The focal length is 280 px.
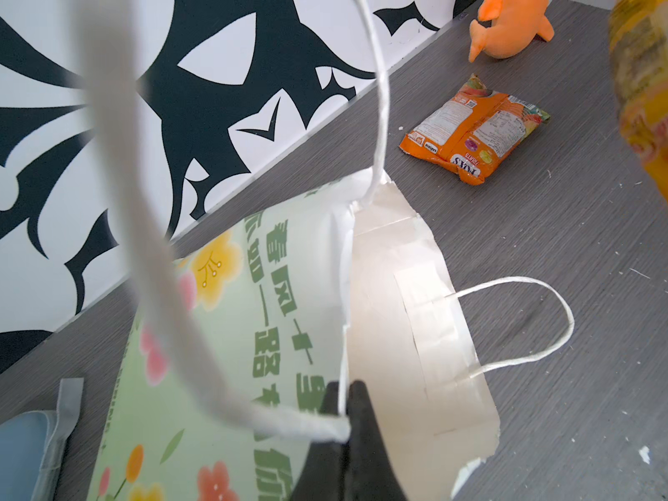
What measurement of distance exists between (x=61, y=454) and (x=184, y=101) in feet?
1.354

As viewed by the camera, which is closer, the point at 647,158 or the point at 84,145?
the point at 647,158

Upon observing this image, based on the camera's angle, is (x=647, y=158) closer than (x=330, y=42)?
Yes

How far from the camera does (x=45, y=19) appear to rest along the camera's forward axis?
26.4 centimetres

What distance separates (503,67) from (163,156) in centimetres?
53.9

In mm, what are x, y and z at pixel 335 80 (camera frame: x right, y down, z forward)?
(4, -278, 479)

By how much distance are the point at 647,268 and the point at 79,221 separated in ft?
2.194

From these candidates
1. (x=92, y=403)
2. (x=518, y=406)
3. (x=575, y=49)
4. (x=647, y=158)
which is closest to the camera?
(x=647, y=158)

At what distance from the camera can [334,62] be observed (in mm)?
458

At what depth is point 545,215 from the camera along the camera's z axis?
12.66 inches

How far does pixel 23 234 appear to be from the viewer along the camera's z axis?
35.6cm

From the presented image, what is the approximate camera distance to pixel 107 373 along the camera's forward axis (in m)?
0.374

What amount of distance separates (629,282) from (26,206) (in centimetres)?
67.0

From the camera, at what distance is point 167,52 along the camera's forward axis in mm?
330

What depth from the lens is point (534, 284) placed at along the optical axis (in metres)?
0.294

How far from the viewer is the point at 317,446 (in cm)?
6.9

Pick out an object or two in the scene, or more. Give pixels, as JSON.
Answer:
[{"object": "paper bag", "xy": [279, 282]}]

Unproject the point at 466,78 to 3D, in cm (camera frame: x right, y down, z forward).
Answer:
(21.9, -26.5, 44.5)
